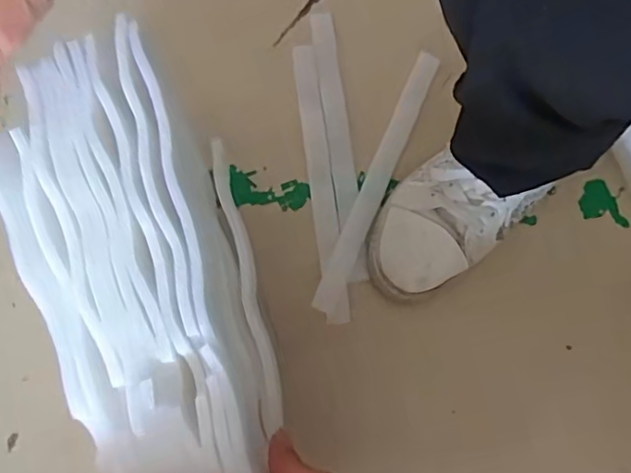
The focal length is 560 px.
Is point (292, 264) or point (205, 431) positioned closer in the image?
point (205, 431)

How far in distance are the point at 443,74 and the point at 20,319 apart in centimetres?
43.6

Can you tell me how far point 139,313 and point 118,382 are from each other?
33 millimetres

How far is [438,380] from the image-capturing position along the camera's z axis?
49.0cm

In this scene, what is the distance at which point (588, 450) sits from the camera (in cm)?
47.4

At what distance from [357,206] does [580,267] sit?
0.651 feet

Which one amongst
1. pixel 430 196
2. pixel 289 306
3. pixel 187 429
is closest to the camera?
pixel 187 429

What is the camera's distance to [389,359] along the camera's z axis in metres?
0.493

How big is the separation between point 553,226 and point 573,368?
12.1cm

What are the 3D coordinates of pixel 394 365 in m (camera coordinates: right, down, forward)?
(0.069, 0.112, 0.492)

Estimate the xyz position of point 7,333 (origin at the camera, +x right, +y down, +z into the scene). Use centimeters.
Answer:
(-26.3, 8.3, 47.2)

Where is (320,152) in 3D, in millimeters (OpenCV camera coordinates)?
(4, -73, 495)

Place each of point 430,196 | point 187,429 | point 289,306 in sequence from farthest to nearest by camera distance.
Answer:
1. point 289,306
2. point 430,196
3. point 187,429

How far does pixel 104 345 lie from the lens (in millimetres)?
260

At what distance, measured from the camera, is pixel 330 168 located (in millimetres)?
488

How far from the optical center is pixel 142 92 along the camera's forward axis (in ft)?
0.934

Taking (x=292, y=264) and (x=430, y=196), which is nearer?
(x=430, y=196)

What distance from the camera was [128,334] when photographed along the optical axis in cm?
26.0

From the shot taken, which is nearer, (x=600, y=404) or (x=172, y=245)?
(x=172, y=245)

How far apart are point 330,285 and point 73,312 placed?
9.51 inches

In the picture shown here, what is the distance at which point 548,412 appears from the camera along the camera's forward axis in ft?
1.587

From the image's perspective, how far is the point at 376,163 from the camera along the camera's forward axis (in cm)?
49.8

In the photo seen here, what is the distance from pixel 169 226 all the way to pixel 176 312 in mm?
42
